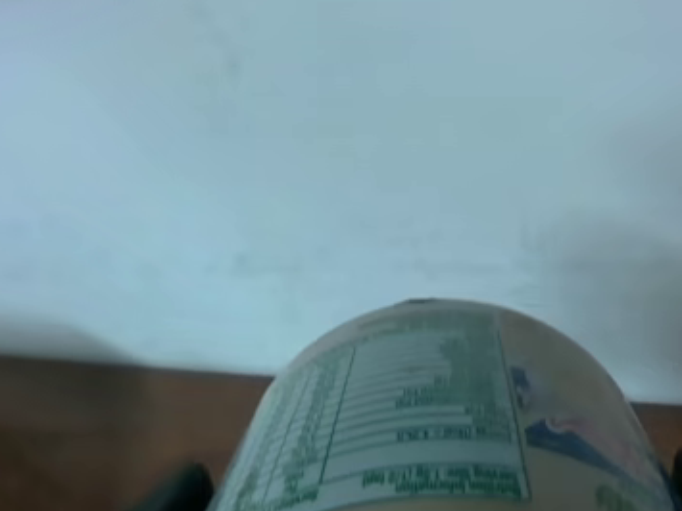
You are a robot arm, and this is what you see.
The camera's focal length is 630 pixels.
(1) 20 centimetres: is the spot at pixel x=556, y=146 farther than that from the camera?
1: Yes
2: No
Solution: 1
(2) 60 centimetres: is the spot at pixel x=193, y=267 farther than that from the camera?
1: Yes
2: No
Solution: 2
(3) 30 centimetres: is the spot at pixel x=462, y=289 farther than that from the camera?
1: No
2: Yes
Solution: 2
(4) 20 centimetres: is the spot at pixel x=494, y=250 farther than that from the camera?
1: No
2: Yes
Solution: 2
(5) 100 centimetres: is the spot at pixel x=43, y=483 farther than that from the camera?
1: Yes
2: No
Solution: 2
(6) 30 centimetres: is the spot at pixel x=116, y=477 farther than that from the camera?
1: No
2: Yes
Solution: 2
